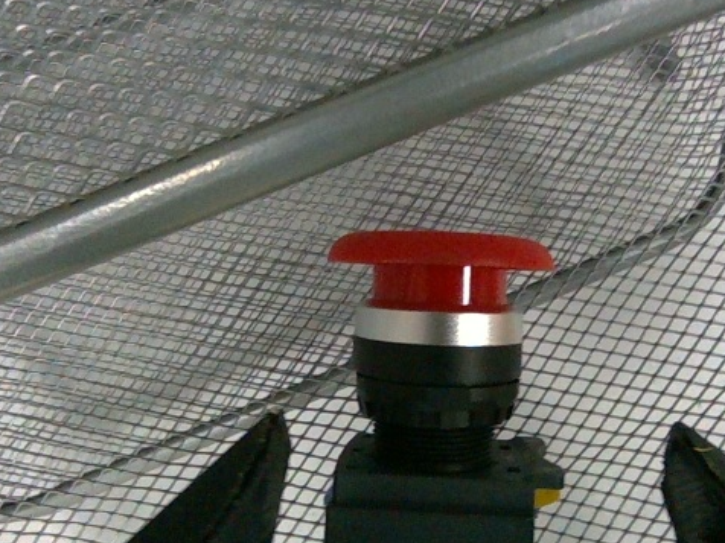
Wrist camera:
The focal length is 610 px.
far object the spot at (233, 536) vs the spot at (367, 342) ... the spot at (367, 342)
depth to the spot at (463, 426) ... 9.6 cm
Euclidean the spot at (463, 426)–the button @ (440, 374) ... 0.9 cm
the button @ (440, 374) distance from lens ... 9.6 cm
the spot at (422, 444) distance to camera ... 9.8 cm
